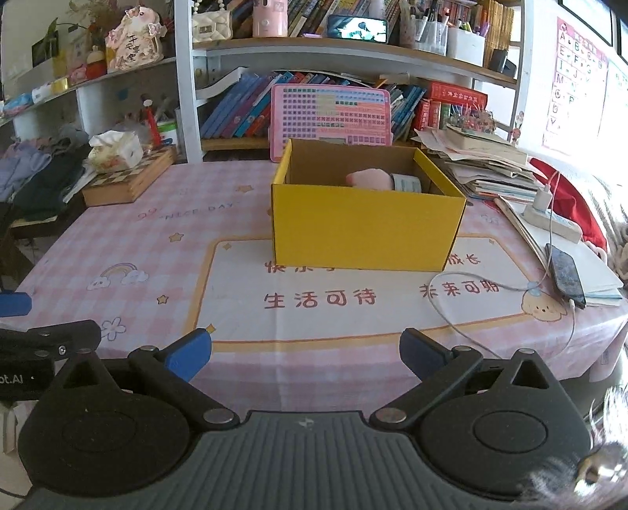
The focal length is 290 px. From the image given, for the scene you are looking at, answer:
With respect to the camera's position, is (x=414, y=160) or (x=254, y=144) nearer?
(x=414, y=160)

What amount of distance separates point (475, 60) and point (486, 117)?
210mm

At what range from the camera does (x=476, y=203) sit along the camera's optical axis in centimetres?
59.2

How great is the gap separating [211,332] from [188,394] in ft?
0.847

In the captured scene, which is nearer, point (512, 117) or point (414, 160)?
point (414, 160)

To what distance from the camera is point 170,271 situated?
1.270ft

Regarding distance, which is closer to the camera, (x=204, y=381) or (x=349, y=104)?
(x=204, y=381)

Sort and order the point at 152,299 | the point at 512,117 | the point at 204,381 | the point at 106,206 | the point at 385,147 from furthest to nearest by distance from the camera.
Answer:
the point at 512,117
the point at 106,206
the point at 385,147
the point at 152,299
the point at 204,381

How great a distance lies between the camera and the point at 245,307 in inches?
13.38

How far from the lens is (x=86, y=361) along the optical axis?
68mm

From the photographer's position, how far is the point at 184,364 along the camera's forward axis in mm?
102

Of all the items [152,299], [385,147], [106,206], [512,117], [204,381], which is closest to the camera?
[204,381]

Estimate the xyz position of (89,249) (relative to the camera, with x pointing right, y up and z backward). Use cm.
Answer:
(-38.4, 2.0, -42.5)

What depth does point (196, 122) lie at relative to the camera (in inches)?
27.13

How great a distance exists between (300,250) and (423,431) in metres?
0.339

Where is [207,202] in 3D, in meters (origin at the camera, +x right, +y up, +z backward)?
(-0.188, 0.115, -0.552)

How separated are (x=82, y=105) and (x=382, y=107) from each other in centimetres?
94.2

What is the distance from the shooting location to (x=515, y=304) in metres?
0.340

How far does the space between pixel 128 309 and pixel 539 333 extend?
0.550 m

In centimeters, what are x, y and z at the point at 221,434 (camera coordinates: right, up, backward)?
(-1.6, -3.4, -4.9)

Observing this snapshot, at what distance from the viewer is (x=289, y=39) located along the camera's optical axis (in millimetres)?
572

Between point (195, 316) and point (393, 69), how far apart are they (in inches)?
36.92

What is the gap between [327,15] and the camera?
0.575m
